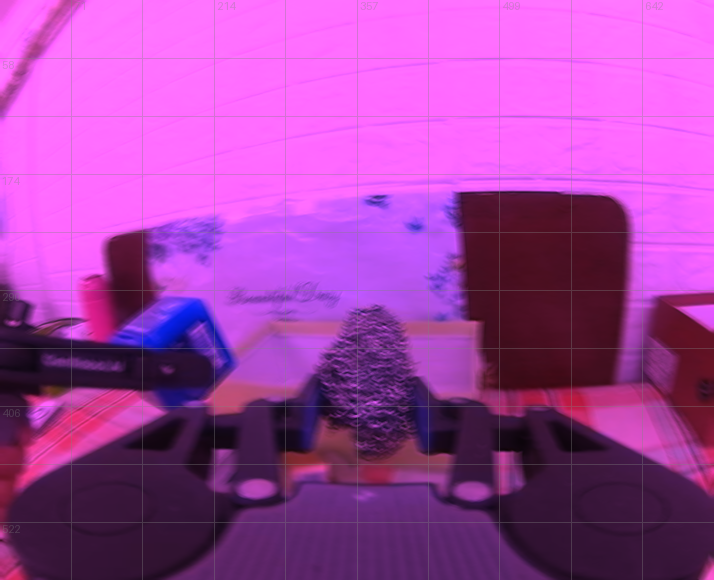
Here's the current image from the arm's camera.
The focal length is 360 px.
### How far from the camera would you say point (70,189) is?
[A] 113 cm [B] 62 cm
[B] 62 cm

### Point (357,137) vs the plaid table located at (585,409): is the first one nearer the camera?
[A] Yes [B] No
[B] No

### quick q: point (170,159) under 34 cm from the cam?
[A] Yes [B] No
[B] No

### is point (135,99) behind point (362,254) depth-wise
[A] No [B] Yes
[B] Yes

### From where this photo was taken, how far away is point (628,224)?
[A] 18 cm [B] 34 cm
[B] 34 cm

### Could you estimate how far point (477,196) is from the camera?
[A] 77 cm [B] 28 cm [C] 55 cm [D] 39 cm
[D] 39 cm

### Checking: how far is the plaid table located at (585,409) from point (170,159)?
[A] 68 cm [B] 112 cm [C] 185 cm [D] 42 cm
[A] 68 cm

